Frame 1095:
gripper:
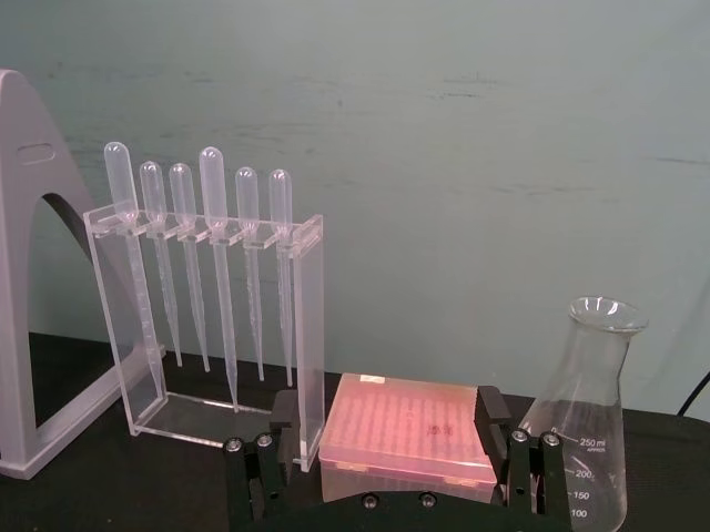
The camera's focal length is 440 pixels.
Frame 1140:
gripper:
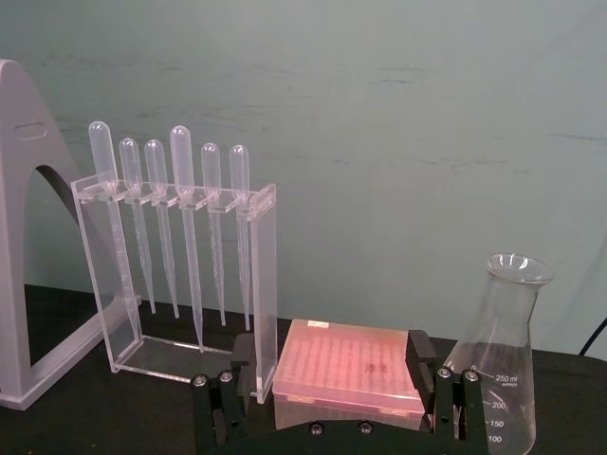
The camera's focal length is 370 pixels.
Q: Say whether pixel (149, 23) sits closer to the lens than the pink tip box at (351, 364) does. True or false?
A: false
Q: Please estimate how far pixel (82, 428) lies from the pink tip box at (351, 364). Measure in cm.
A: 22.5 cm
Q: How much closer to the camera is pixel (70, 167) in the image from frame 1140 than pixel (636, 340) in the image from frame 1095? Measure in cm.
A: 35.2 cm
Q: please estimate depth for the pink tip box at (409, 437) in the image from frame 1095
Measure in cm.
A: 29.3 cm
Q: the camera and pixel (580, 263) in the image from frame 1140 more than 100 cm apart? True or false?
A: false
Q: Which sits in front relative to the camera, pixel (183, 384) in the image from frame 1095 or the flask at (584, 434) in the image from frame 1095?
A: the flask at (584, 434) in the image from frame 1095
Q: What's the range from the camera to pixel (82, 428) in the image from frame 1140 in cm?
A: 30.1 cm
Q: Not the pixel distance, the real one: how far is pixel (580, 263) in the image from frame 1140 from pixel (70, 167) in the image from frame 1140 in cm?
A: 78.0 cm
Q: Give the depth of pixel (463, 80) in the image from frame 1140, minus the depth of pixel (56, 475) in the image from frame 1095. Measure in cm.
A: 25.5 cm
